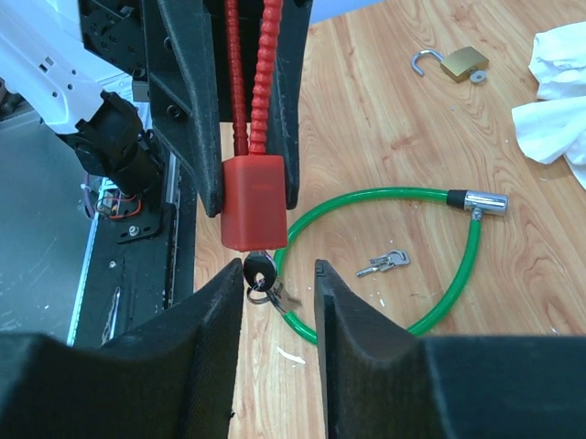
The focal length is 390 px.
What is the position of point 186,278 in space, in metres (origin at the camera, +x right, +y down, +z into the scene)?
(-0.132, 0.073, 0.490)

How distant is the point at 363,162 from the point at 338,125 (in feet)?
0.25

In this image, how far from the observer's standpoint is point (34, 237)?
59.6cm

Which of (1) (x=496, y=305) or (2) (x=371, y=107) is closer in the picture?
(1) (x=496, y=305)

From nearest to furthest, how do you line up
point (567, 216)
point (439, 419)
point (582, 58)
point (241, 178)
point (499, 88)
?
point (439, 419) → point (241, 178) → point (567, 216) → point (582, 58) → point (499, 88)

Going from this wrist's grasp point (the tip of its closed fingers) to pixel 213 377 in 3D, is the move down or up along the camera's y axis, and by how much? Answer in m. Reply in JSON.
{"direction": "down", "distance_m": 0.017}

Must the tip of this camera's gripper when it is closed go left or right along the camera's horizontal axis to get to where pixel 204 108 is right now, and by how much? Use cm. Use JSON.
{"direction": "left", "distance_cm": 2.6}

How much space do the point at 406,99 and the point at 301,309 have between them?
0.32m

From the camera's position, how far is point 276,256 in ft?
1.48

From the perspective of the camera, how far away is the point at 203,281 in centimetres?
47.0

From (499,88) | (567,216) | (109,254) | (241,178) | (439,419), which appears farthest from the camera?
(109,254)

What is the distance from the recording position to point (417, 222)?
43.2cm

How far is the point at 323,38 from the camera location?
25.68 inches

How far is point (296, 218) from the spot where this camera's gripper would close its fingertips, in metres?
0.33

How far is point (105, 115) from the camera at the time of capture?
0.46 meters

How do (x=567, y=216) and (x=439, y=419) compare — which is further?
(x=567, y=216)

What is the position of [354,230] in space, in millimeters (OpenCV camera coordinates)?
(71, 12, 449)

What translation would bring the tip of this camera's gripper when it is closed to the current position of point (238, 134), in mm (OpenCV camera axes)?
(-15, -49, -8)

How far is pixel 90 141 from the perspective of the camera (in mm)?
455

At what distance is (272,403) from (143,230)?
0.29 m

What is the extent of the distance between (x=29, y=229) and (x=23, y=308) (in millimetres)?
141

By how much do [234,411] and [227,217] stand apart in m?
0.31

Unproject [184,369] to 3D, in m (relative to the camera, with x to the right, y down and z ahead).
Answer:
(-0.017, 0.024, 0.062)

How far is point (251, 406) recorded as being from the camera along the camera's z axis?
1.250ft

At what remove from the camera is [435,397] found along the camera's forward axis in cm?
3.1

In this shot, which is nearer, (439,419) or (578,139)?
(439,419)

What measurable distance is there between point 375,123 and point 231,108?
409 millimetres
